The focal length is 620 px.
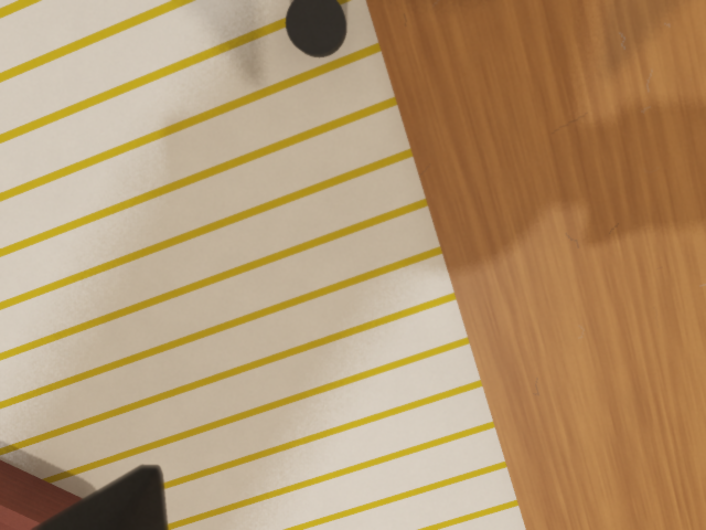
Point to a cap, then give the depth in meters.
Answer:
[316,27], 0.182 meters

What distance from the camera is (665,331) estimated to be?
0.21 metres

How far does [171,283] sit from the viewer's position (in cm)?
21.6

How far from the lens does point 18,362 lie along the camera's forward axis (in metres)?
0.23

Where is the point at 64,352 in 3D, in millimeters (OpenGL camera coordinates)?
(-104, -32, -224)

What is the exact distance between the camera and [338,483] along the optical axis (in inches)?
9.22

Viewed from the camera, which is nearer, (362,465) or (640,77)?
(640,77)

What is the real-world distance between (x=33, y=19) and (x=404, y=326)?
15.6cm

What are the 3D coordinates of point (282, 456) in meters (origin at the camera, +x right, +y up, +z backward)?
(-0.026, -0.072, -0.232)

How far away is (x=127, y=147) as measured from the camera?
204mm

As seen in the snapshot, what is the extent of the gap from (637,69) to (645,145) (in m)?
0.02

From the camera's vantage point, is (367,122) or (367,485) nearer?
(367,122)

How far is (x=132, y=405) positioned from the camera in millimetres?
228

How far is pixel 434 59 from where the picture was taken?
0.635 ft

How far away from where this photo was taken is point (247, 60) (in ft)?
0.65

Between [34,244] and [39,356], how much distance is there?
0.136ft

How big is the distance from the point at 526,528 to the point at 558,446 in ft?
0.12
